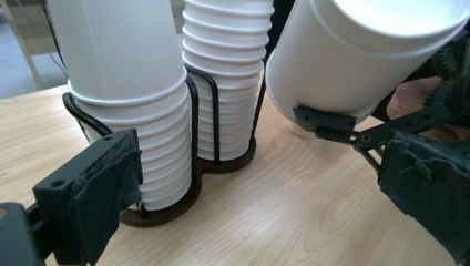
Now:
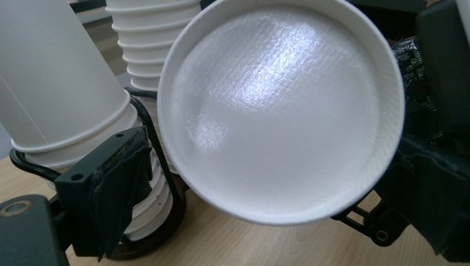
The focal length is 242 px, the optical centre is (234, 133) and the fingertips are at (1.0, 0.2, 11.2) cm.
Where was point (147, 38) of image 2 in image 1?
[215, 18]
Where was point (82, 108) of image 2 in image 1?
[146, 74]
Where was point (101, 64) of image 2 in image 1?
[171, 36]
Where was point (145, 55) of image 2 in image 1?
[206, 35]
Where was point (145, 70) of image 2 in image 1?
[203, 49]
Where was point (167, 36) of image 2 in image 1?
[230, 21]
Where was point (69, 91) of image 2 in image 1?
[140, 54]
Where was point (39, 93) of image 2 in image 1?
[115, 49]
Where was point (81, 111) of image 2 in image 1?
[145, 77]
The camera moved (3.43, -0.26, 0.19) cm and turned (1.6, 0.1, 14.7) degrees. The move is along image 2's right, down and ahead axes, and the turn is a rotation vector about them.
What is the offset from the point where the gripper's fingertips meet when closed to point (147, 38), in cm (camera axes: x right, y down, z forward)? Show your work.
Same point in image 1: (215, 18)
Lens distortion: small
Without the rotation = (215, 18) rotated by (-1.6, -0.1, -14.7) degrees = (187, 35)
Shift in x = 187 - 147 = 40 px
Pixels from centre = 187 - 234 = -47 px
Depth = (focal length * move right - pixels from centre * move ahead) / shift = (242 * 3.43 - (-47) * 0.19) / 40 = (830.06 - (-8.93)) / 40 = 838.99 / 40 = 21.0 cm
Right of the camera = (x - centre x) * depth / focal length = (147 - 234) * 21.0 / 242 = -7.5 cm
Down from the camera = (y - centre y) * depth / focal length = (38 - 133) * 21.0 / 242 = -8.2 cm
From the fingertips = (right, down, depth) - fingertips = (-7.5, -8.2, 21.0) - (1.0, 0.2, 11.2) = (-8.5, -8.4, 9.8) cm
Between the fingers? no
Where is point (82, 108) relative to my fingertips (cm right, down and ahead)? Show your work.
Same point in image 1: (146, 74)
Lens distortion: small
Without the rotation = (146, 74) rotated by (-1.6, -0.1, -14.7) degrees = (135, 105)
Shift in x = 135 - 82 = 53 px
Pixels from centre = 135 - 234 = -99 px
Depth = (focal length * move right - pixels from centre * move ahead) / shift = (242 * 3.43 - (-99) * 0.19) / 53 = (830.06 - (-18.81)) / 53 = 848.87 / 53 = 16.0 cm
Right of the camera ≈ -10.2 cm
Down from the camera ≈ -1.7 cm
From the fingertips = (right, down, depth) - fingertips = (-10.2, -1.7, 16.0) - (1.0, 0.2, 11.2) = (-11.2, -1.9, 4.8) cm
Between the fingers? no
